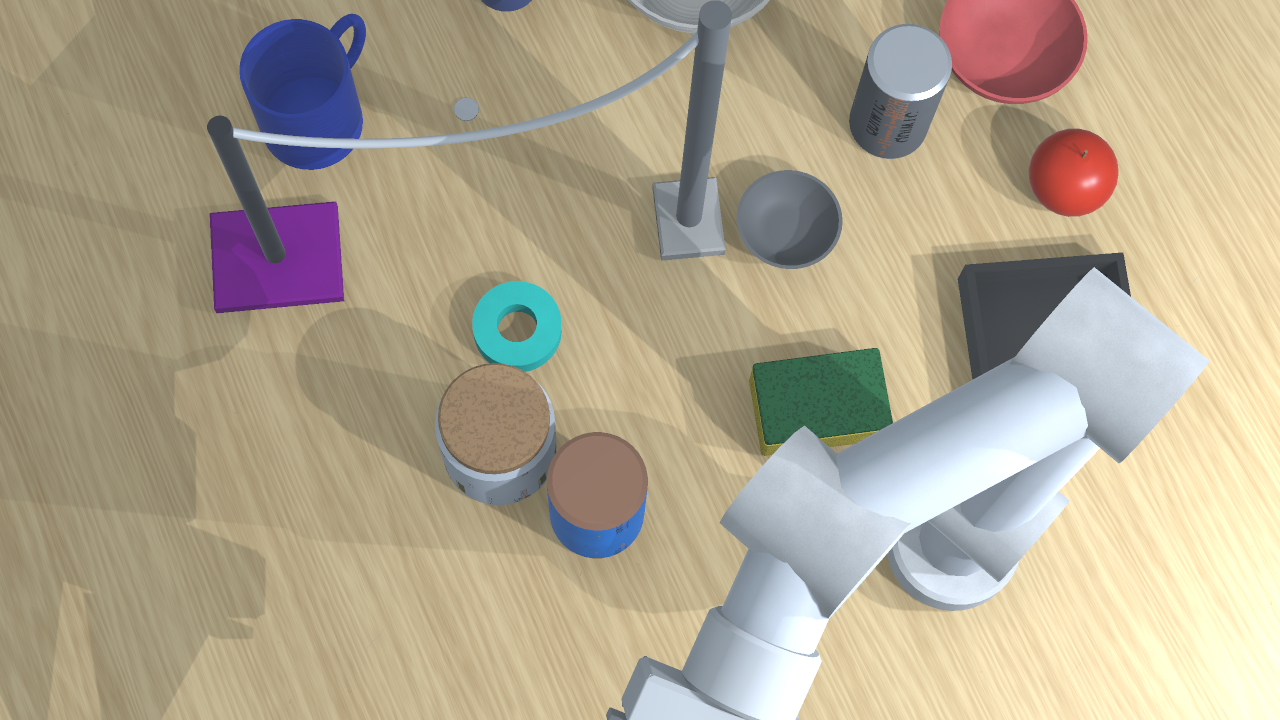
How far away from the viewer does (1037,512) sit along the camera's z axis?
1.318 metres

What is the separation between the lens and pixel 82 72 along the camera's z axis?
1.629m

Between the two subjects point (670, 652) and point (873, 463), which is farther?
point (670, 652)

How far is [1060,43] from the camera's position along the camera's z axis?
5.400 feet

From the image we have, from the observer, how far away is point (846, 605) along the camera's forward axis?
1.511m

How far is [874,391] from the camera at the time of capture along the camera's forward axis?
152.1cm

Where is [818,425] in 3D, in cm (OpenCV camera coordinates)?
(13.8, 5.1, 151.2)

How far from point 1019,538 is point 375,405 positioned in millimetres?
523

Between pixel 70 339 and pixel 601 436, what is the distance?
451mm

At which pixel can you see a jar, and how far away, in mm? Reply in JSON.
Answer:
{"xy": [496, 433], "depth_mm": 1438}

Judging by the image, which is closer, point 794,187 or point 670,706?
point 670,706

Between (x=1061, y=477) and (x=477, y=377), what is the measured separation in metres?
0.452

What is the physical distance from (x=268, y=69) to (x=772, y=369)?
0.476m

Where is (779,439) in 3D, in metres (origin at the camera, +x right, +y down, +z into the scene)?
(0.108, 0.061, 1.508)

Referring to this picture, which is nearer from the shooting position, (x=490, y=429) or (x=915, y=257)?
(x=490, y=429)

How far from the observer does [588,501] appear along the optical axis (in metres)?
1.418

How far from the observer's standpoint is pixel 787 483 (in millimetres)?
1097

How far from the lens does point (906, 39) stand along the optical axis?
4.992 ft
